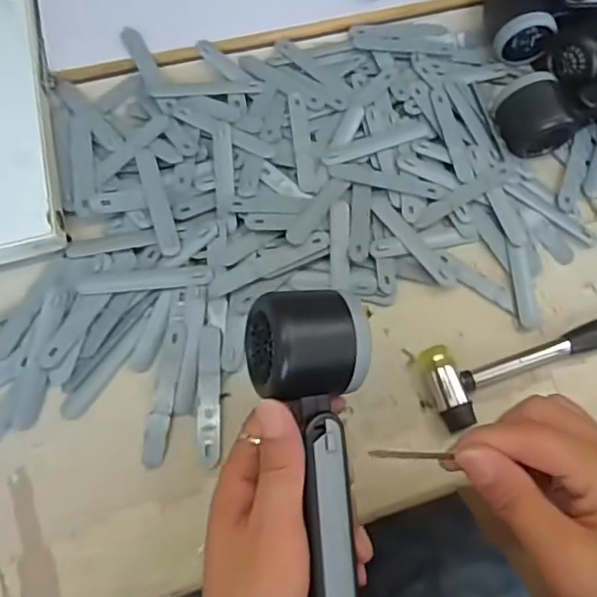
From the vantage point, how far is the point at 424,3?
512 mm

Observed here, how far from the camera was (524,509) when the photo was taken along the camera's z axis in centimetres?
27.4

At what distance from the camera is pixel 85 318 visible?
1.437 ft

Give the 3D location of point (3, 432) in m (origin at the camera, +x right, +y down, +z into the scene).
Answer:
(-0.194, 0.086, 0.423)

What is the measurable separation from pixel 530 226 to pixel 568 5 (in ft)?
0.686

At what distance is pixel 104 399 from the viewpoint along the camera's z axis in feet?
1.413

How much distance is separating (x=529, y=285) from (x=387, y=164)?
15.1cm

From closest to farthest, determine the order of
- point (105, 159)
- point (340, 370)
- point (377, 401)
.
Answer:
point (340, 370) → point (377, 401) → point (105, 159)

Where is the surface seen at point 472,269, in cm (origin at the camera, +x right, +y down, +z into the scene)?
(13.9, -2.3, 44.8)

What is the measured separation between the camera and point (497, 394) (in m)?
0.422

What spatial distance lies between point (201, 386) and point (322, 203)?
0.162 m

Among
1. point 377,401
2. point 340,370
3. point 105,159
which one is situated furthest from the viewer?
point 105,159

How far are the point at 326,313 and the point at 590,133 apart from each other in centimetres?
34.2

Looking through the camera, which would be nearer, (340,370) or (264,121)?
(340,370)

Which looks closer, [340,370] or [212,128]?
[340,370]

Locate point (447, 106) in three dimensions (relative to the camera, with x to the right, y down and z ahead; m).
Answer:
(0.130, -0.168, 0.478)

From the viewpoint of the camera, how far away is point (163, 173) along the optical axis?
1.522 feet

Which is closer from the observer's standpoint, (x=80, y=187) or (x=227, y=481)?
(x=227, y=481)

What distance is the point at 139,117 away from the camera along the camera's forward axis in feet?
1.606

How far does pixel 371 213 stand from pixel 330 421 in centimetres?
20.6

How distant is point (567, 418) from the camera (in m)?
0.292

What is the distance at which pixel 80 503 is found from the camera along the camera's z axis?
0.409 meters

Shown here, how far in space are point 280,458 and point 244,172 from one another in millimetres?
251
